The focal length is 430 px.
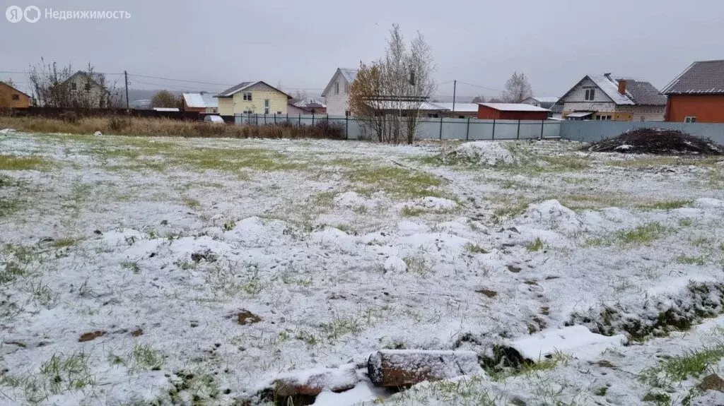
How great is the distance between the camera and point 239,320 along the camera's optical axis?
3.01 meters

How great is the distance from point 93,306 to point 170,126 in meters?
22.7

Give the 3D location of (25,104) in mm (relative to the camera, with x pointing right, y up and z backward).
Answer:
(-42252, 12325, -54156)

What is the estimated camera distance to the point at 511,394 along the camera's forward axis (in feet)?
7.35

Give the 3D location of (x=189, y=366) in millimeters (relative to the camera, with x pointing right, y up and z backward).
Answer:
(-980, -929, -2457)

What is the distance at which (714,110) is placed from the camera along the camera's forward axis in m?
27.1

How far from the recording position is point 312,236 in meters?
4.89

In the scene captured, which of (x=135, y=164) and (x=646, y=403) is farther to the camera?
(x=135, y=164)

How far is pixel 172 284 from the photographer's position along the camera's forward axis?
3.43 m

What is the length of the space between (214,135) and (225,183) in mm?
15686

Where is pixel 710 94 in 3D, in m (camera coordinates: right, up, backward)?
(21.80, 6.77, -27.03)

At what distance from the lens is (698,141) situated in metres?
17.5

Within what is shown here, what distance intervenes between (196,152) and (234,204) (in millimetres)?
8055

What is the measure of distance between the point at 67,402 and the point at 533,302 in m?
3.16

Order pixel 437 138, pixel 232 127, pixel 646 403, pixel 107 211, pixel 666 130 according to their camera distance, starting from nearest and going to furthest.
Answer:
pixel 646 403, pixel 107 211, pixel 666 130, pixel 232 127, pixel 437 138

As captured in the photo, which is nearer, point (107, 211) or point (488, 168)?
point (107, 211)

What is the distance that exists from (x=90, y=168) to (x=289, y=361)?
9.46m

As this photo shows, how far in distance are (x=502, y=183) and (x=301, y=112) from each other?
56.7 m

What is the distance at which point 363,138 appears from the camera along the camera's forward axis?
26609 millimetres

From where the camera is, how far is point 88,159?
36.7 ft

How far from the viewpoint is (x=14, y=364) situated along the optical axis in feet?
7.62

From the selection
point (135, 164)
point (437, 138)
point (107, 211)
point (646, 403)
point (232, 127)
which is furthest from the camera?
point (437, 138)

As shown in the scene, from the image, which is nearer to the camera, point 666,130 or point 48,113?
point 666,130
